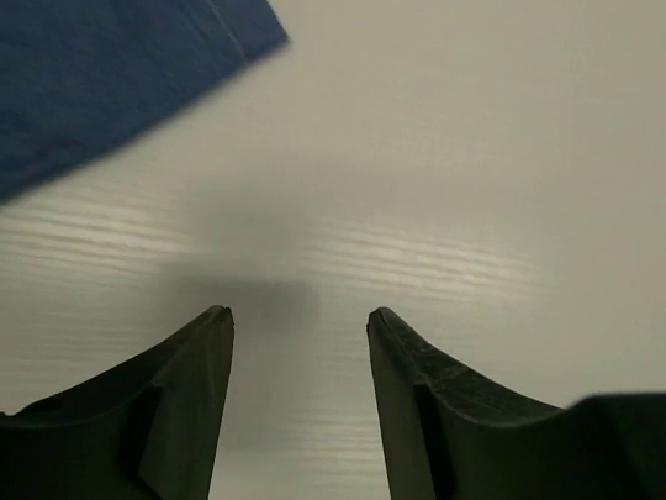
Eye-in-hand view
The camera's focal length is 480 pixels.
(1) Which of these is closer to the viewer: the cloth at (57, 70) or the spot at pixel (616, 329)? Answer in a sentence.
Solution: Of the spot at pixel (616, 329) and the cloth at (57, 70), the one nearer the lens is the cloth at (57, 70).
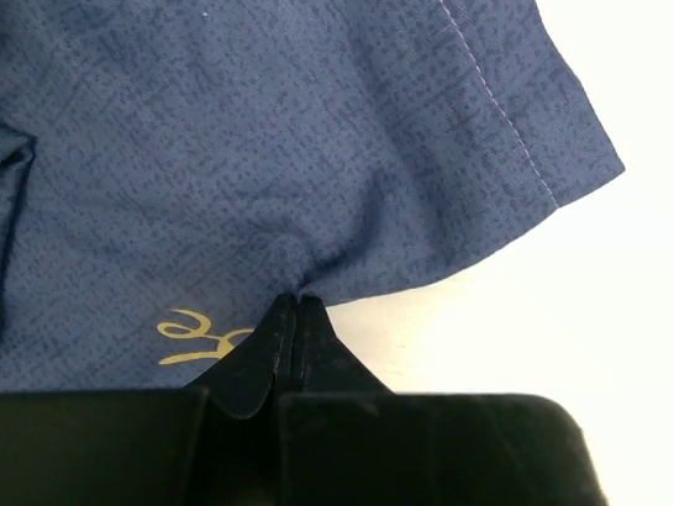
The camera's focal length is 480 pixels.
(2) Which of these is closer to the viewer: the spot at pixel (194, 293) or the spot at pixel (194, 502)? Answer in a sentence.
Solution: Of the spot at pixel (194, 502) and the spot at pixel (194, 293), the one nearer the lens is the spot at pixel (194, 502).
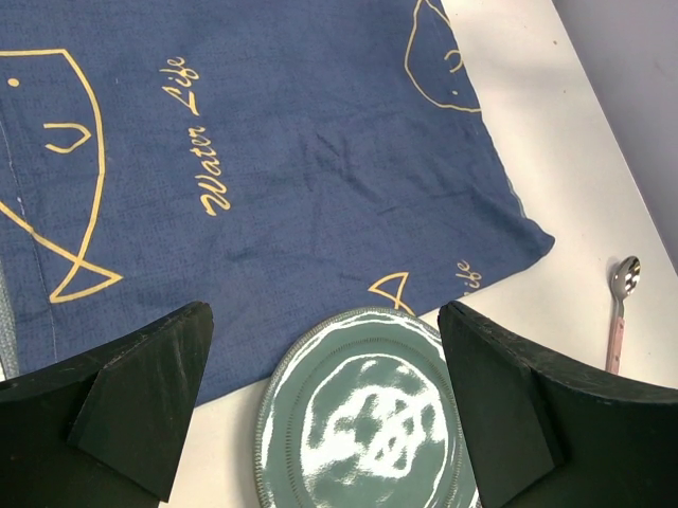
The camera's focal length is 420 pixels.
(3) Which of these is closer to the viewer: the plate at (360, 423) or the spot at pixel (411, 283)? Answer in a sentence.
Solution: Of the spot at pixel (411, 283) and the plate at (360, 423), the one nearer the lens is the plate at (360, 423).
